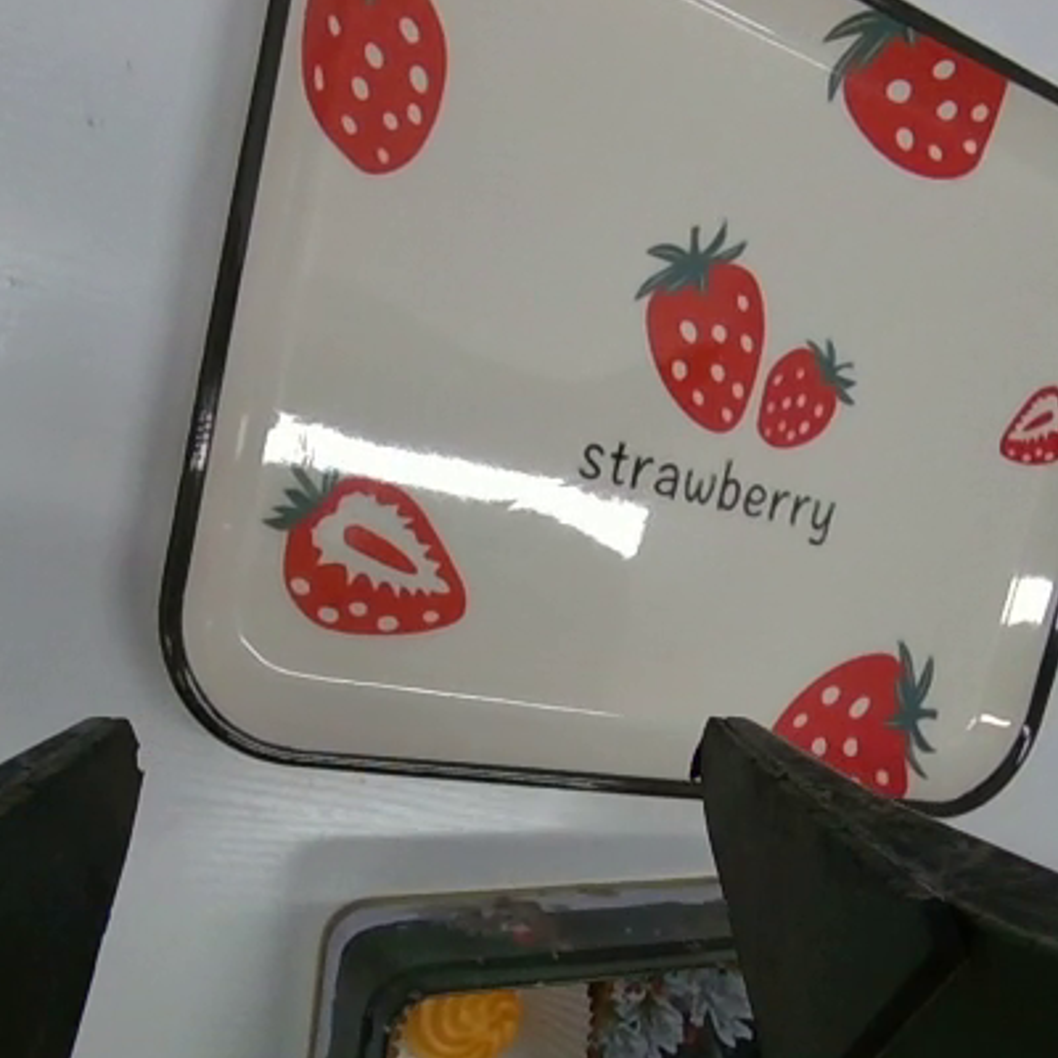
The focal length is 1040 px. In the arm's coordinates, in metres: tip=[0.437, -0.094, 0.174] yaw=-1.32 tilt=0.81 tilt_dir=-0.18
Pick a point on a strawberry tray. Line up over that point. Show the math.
Strawberry tray: pixel (681, 337)
Going straight down, the gripper lands at: (216, 599)
Offset right in the image ≈ 0.151 m
Offset up in the image ≈ 0.075 m
Image right, in the arm's axes = (cos(yaw), sin(yaw)) = (cos(-1.32), sin(-1.32)) = (0.248, -0.969)
Image up, in the arm's axes = (-sin(yaw), cos(yaw)) = (0.969, 0.248)
Move = offset right × image right + offset up × image up = 0.151 × (0.248, -0.969) + 0.075 × (0.969, 0.248) = (0.110, -0.128) m
Goal = tip + move = (0.437, -0.094) + (0.110, -0.128) = (0.547, -0.222) m
Distance to move = √(0.110² + (-0.128)²) = 0.169 m
Lined up before moving (within 0.02 m)? 0.169 ≥ 0.02, so no
